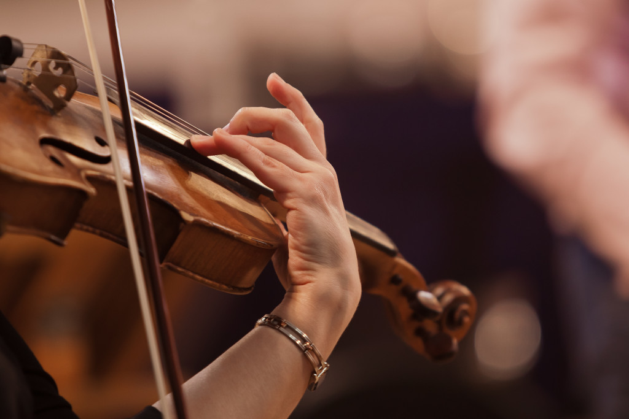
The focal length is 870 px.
<question>How far is the violin bridge at (51, 75) from where the picture was taken, in centimetres?</question>
<answer>51.6</answer>
<question>Estimate depth: the silver bracelet at (301, 345). (Unit: centimetres)</question>
<answer>52.3</answer>
<question>If I'm looking through this camera, how far away is the surface at (99, 203), in centimetres?</question>
<answer>48.1</answer>
<question>Let me know the depth of the surface at (256, 194). (Unit: centimetres)</question>
<answer>59.5</answer>
<question>Depth to the surface at (279, 351), please. (Unit: centimetres)</question>
<answer>51.9</answer>
<question>At what distance from the camera does the surface at (232, 254) appear, in centimetres?</question>
<answer>52.0</answer>
<question>how far the violin bridge at (51, 75) from the surface at (256, 194)
(Unit: centimetres)</question>
<answer>15.7</answer>
